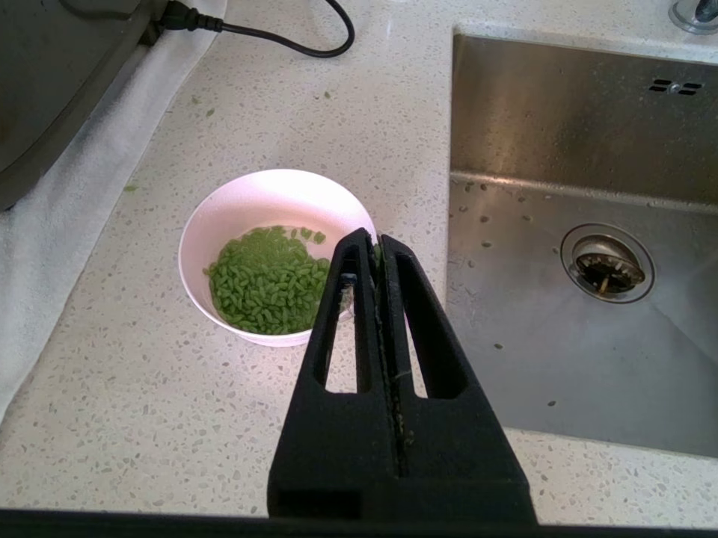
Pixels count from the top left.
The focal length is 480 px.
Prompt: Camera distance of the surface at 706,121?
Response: ~530 mm

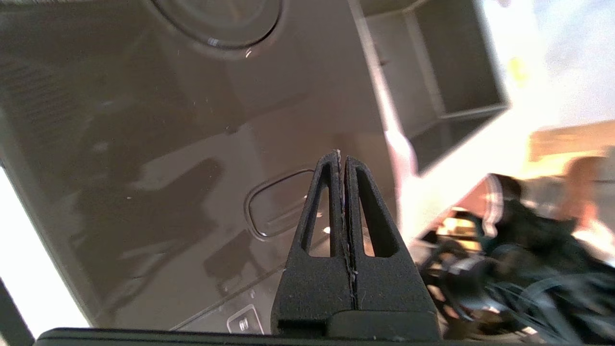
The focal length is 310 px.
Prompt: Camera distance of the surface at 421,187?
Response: ~600 mm

